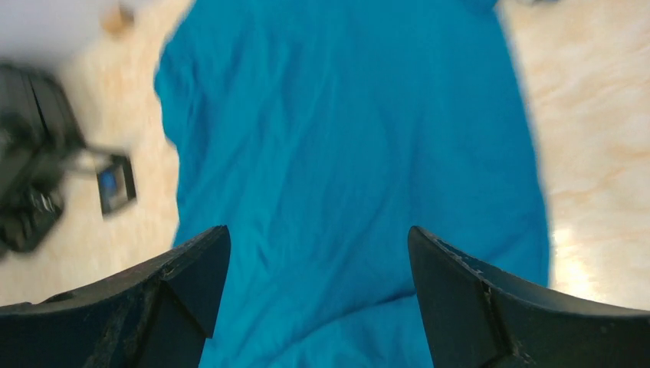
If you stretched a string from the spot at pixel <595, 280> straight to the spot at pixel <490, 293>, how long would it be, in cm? around 23.1 cm
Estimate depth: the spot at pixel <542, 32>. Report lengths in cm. around 27.7 cm
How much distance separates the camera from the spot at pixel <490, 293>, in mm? around 77 mm
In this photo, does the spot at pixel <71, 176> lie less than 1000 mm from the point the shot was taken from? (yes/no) yes
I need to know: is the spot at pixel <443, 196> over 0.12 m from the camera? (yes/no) yes
